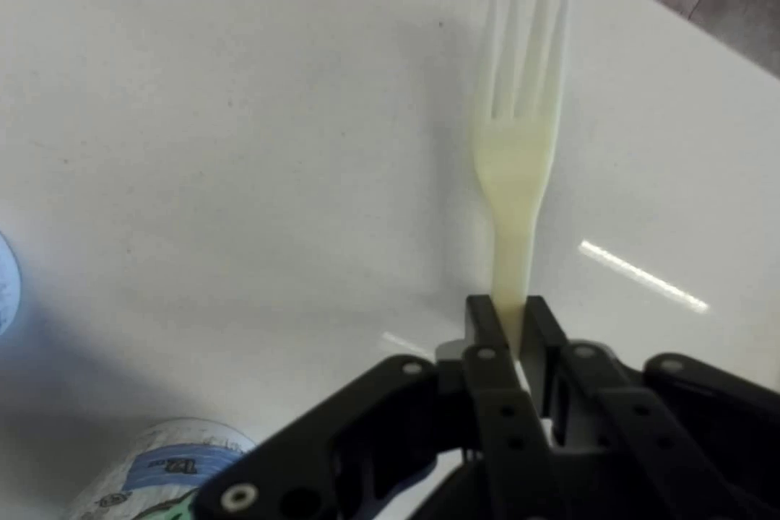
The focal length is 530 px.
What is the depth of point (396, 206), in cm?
17.4
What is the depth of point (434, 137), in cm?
16.6
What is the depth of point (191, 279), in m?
0.181
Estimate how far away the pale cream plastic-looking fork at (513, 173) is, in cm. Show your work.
Real span ≈ 2.1 cm
Edge pixels: (474, 170), (548, 177)
Span in pixels = √((548 − 474)² + (177 − 170)²) = 74 px
Depth = focal length × real span / span in pixels = 530 × 2.1 / 74 = 15.0 cm
